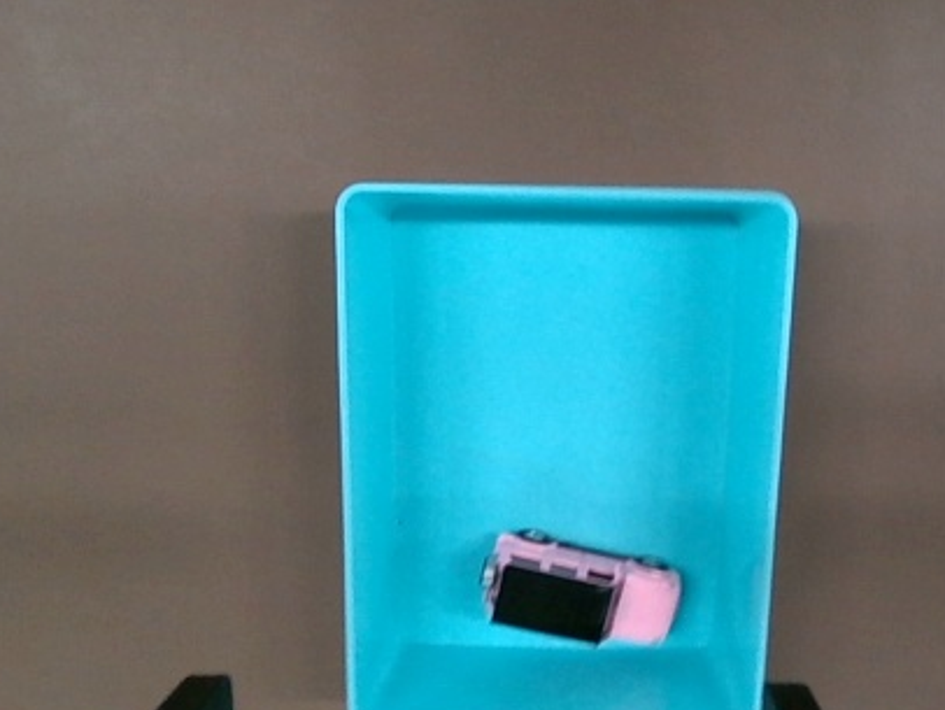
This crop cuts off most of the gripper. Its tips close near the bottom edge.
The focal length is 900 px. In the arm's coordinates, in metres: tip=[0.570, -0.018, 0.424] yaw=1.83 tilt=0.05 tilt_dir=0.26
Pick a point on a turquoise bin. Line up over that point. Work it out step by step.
Turquoise bin: pixel (566, 352)
Going straight down, the gripper lands at: (540, 361)
Offset right in the image ≈ 0.016 m
Offset up in the image ≈ 0.005 m
Image right, in the arm's axes = (cos(yaw), sin(yaw)) = (cos(1.83), sin(1.83)) = (-0.256, 0.967)
Image up, in the arm's axes = (-sin(yaw), cos(yaw)) = (-0.967, -0.256)
Move = offset right × image right + offset up × image up = 0.016 × (-0.256, 0.967) + 0.005 × (-0.967, -0.256) = (-0.009, 0.014) m
Target = tip + move = (0.570, -0.018) + (-0.009, 0.014) = (0.561, -0.004) m
Distance to move = √((-0.009)² + 0.014²) = 0.017 m
Lined up before the move (within 0.02 m)? 0.017 < 0.02, so yes
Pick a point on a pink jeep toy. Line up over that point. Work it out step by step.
Pink jeep toy: pixel (545, 585)
Going straight down, the gripper lands at: (540, 361)
Offset right in the image ≈ 0.001 m
Offset up in the image ≈ -0.134 m
Image right, in the arm's axes = (cos(yaw), sin(yaw)) = (cos(1.83), sin(1.83)) = (-0.256, 0.967)
Image up, in the arm's axes = (-sin(yaw), cos(yaw)) = (-0.967, -0.256)
Move = offset right × image right + offset up × image up = 0.001 × (-0.256, 0.967) + (-0.134) × (-0.967, -0.256) = (0.129, 0.035) m
Target = tip + move = (0.570, -0.018) + (0.129, 0.035) = (0.699, 0.017) m
Distance to move = √(0.129² + 0.035²) = 0.134 m
Lined up before the move (within 0.02 m)? 0.134 ≥ 0.02, so no
